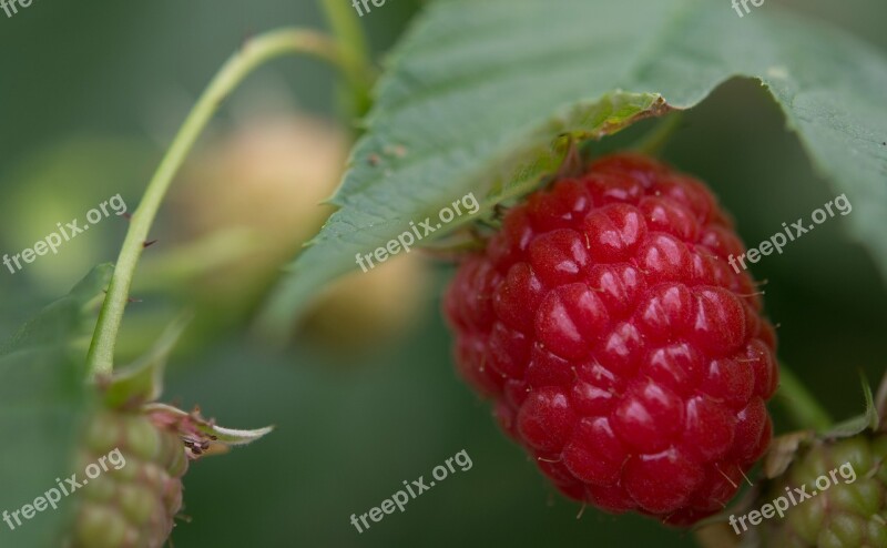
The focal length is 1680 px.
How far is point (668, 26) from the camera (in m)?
0.121
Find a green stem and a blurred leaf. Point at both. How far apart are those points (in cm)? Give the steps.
Green stem: at (176, 159), depth ≈ 10.5 cm
Blurred leaf: at (145, 371), depth ≈ 9.5 cm
Difference across the image ≈ 1.3 cm
Depth difference = 10.5 - 9.5 = 1.0 cm
Straight-line distance = sqrt(difference across the image^2 + depth difference^2) = sqrt(1.3^2 + 1.0^2) = 1.6 cm
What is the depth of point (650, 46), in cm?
11.7
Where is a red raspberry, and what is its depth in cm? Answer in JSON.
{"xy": [622, 341], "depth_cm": 9.7}
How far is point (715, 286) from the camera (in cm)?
9.9
